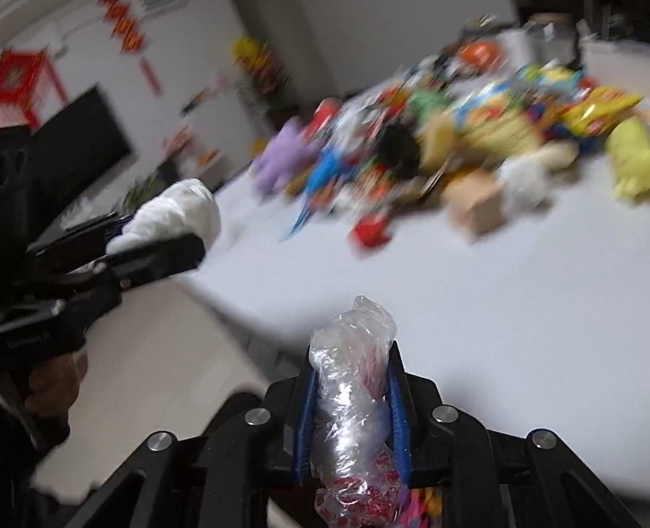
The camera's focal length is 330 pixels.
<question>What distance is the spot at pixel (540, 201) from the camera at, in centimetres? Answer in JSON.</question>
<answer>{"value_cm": 21.7}</answer>
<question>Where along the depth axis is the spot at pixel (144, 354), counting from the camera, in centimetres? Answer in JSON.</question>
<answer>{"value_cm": 169.1}</answer>
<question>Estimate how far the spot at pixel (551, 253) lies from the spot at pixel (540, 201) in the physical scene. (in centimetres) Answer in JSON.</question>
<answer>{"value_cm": 5.0}</answer>
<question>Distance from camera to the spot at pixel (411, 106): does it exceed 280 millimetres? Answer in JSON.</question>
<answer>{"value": true}</answer>
